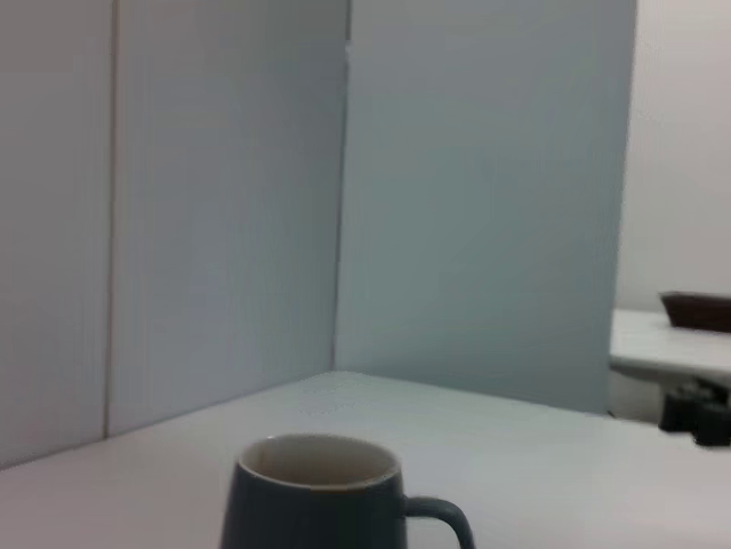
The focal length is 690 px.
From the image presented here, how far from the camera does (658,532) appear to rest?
495 mm

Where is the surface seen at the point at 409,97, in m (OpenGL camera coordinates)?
(0.073, 0.255, -0.991)

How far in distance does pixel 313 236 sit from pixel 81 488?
0.475m

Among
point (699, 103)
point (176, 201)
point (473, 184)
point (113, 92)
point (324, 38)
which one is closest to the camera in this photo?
point (113, 92)

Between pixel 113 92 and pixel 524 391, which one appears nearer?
pixel 113 92

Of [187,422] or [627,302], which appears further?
[627,302]

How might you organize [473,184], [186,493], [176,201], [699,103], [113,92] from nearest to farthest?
1. [186,493]
2. [113,92]
3. [176,201]
4. [473,184]
5. [699,103]

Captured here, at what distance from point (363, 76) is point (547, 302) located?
16.59 inches

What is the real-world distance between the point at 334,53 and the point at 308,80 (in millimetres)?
77

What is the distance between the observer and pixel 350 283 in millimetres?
1007

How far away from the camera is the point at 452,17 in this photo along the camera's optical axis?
98.7cm

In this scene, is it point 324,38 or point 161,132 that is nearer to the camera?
point 161,132

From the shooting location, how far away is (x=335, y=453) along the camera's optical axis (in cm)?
37.1

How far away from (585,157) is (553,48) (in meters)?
0.161

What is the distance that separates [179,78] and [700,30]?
89.77 inches

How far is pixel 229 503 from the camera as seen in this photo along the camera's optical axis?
32.4cm

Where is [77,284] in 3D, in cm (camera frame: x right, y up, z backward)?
(-23.3, -0.6, -58.3)

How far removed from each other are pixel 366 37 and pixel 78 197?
54.6 cm

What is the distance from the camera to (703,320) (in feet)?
6.596

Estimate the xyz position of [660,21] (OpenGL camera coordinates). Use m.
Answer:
(1.048, 0.888, -2.431)

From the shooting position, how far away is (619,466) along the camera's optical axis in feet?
2.090

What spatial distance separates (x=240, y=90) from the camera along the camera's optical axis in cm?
74.7

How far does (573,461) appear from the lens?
2.106 feet
